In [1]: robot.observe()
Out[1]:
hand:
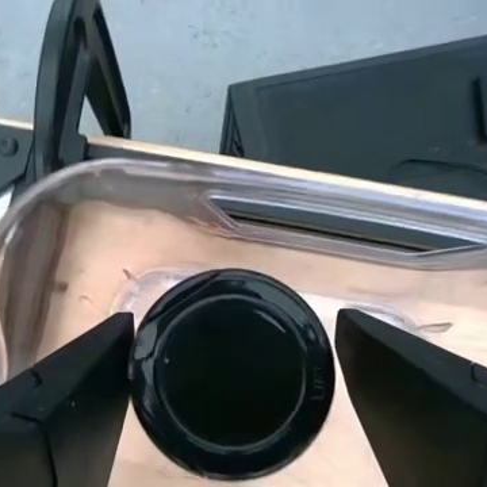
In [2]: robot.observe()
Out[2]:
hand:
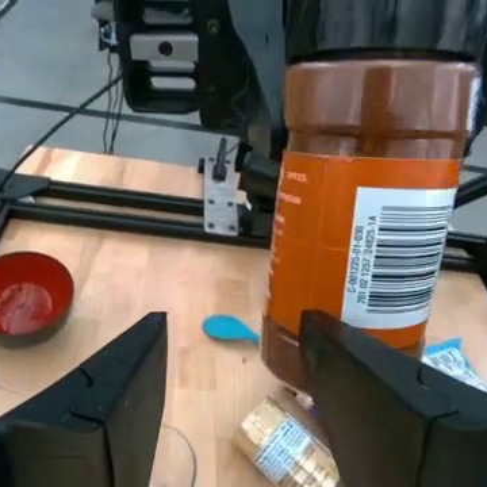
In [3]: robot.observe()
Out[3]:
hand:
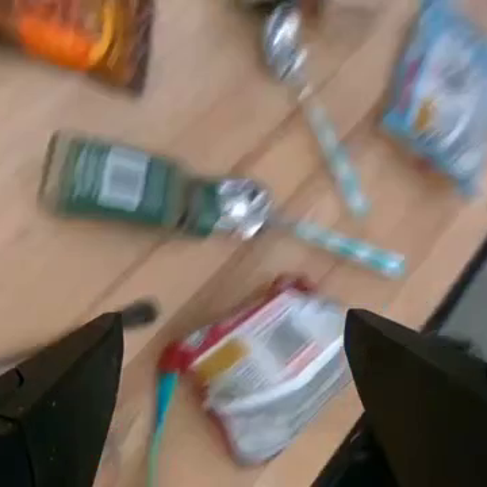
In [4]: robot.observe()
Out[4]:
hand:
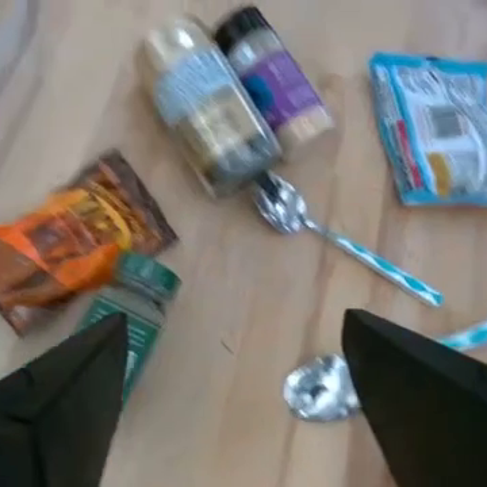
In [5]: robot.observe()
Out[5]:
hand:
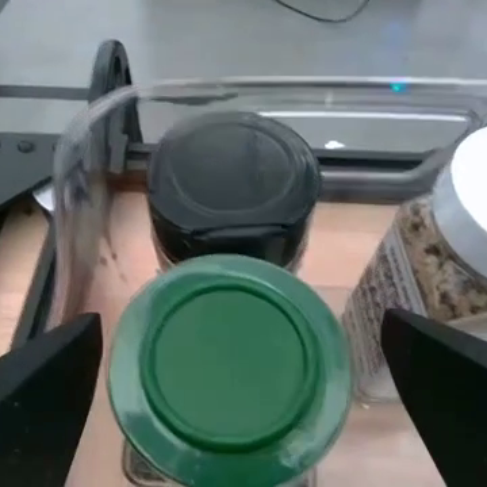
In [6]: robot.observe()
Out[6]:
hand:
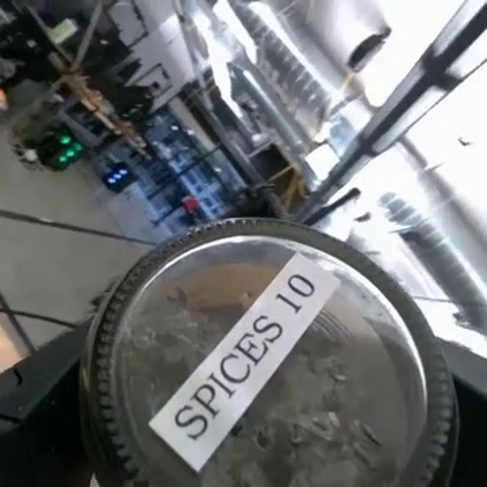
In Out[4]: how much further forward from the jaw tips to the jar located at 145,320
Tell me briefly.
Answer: Approx. 12.0 cm.
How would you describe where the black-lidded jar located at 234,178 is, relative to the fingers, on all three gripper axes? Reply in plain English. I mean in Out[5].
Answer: 0.1 cm left, 3.5 cm up and 0.9 cm forward, relative to the hand.
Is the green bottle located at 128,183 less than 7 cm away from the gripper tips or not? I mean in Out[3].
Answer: No
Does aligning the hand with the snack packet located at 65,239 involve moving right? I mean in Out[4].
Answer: No
